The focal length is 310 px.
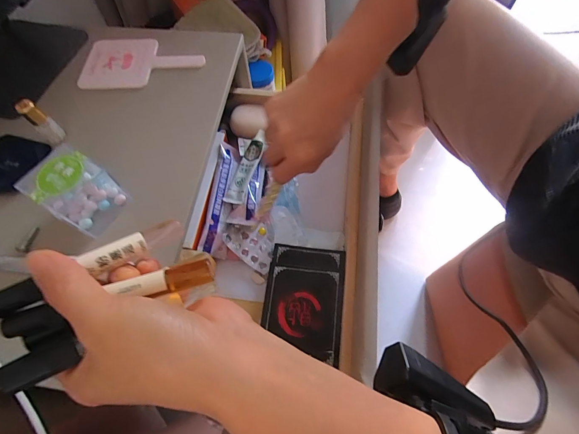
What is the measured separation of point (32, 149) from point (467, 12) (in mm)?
515

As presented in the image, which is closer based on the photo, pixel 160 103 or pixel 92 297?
pixel 92 297

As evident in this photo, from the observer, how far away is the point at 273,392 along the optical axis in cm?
13.5

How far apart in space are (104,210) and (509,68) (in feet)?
1.561

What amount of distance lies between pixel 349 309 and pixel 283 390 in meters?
0.210

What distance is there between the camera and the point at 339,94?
276 mm

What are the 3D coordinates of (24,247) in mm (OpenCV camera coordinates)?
(-255, 30, 298)

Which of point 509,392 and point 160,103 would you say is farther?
point 160,103

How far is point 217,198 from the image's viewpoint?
1.342 ft

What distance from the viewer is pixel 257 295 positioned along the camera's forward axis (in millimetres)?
395

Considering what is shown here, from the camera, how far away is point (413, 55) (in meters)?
0.321

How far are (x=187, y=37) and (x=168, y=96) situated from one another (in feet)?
0.277

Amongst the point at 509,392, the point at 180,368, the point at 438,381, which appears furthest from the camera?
the point at 509,392

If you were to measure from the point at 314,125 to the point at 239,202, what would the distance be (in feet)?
0.558

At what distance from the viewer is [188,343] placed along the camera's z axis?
13.5cm

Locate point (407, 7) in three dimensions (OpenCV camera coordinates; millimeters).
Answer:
(99, -175, 259)

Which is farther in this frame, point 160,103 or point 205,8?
point 205,8

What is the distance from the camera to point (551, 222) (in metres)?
0.290

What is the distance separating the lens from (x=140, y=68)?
0.400 m

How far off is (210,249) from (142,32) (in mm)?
314

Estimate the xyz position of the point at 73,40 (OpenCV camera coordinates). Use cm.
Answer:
(-30.6, -25.0, 43.9)

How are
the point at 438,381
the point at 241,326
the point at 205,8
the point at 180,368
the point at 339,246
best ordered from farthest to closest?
the point at 205,8, the point at 339,246, the point at 438,381, the point at 241,326, the point at 180,368

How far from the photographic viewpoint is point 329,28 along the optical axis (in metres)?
0.891
